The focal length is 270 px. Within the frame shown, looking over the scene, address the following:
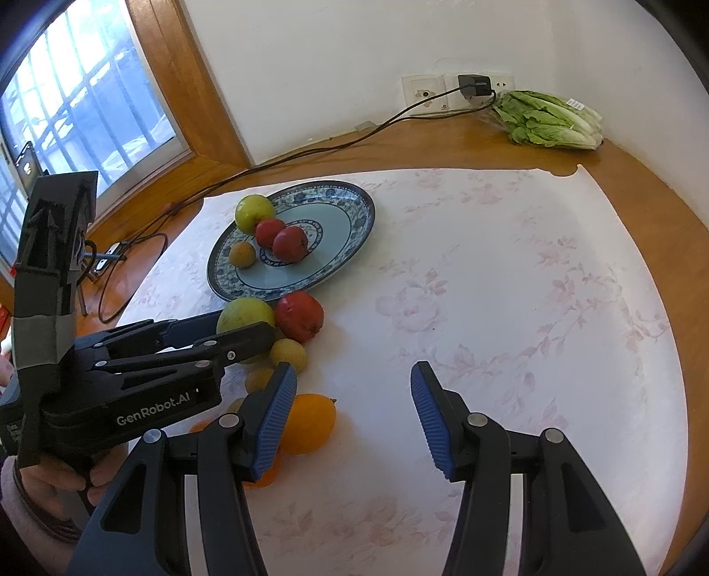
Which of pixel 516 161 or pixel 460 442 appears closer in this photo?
pixel 460 442

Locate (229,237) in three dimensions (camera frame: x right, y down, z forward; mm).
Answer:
(-145, -68, 280)

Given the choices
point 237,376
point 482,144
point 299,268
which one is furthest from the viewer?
point 482,144

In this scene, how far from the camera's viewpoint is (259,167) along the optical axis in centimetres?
45.3

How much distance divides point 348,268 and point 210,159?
1.401ft

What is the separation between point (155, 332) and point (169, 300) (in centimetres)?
14.2

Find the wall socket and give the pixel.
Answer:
(502,81)

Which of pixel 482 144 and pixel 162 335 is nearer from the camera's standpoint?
pixel 162 335

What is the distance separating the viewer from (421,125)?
0.422 m

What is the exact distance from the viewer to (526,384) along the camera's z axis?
0.134 meters

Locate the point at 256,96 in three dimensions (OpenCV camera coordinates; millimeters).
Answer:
(-186, -368, 377)

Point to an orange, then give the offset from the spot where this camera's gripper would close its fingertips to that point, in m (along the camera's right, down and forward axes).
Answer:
(308, 423), offset (-0.026, 0.029, 0.000)

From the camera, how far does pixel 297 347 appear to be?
16.9 centimetres

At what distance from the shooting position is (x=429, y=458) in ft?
0.414

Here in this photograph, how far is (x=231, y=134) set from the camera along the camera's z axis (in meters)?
0.409

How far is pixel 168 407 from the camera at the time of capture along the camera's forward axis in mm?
81

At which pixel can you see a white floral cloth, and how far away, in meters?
(510, 288), 0.176 meters

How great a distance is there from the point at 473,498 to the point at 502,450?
2.0 centimetres

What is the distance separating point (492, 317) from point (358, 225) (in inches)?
5.59

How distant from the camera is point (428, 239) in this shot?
0.226 meters
